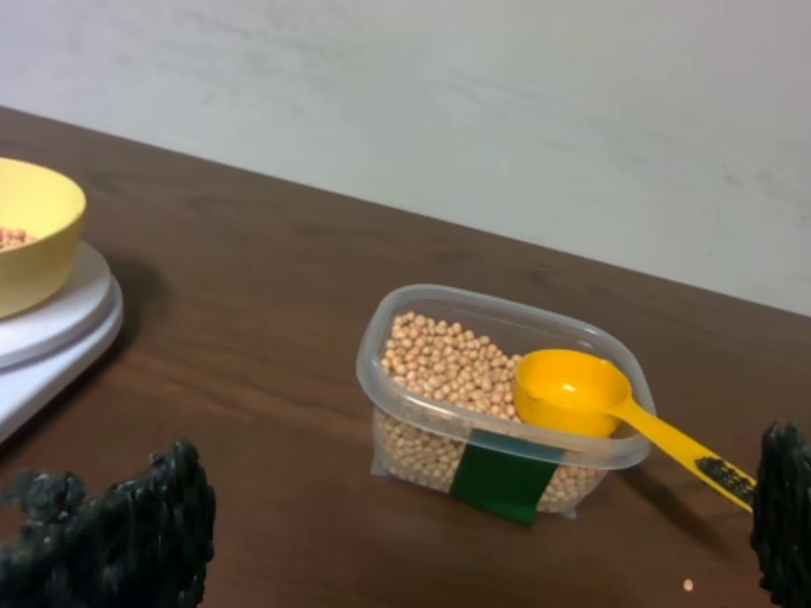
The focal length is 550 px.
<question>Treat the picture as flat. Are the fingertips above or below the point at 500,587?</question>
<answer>The fingertips appear above the point at 500,587 in the picture.</answer>
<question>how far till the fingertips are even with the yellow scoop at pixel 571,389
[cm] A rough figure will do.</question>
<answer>20cm ahead.</answer>
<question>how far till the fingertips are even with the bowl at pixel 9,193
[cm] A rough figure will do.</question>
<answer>24cm ahead.</answer>
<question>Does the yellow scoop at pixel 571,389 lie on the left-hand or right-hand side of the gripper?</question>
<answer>Right, judging by the image.</answer>
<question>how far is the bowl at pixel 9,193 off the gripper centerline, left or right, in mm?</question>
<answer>Maybe 272mm left.</answer>
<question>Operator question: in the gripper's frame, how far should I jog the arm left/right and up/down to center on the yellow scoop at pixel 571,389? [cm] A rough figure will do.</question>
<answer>Shift 6cm right and 11cm down.</answer>
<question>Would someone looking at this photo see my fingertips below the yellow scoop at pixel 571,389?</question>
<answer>Yes.</answer>
